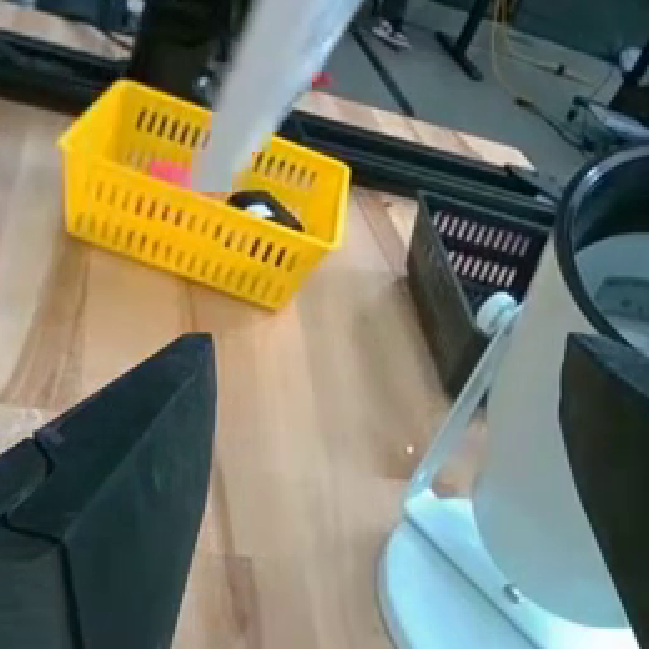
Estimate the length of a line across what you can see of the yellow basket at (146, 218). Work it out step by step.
Real span ≈ 14.8 cm
Opposite edges: (58, 142), (336, 246)
Apparent span = √((336 − 58)² + (246 − 142)²) = 297 px
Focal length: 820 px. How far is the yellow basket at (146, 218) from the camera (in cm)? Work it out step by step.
Depth = focal length × real span / apparent span = 820 × 14.8 / 297 = 40.9 cm
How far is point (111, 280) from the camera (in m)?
0.42
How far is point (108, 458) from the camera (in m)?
0.07
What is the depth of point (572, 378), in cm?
10.2
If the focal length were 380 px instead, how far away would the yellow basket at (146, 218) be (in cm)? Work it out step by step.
Depth = focal length × real span / apparent span = 380 × 14.8 / 297 = 18.9 cm
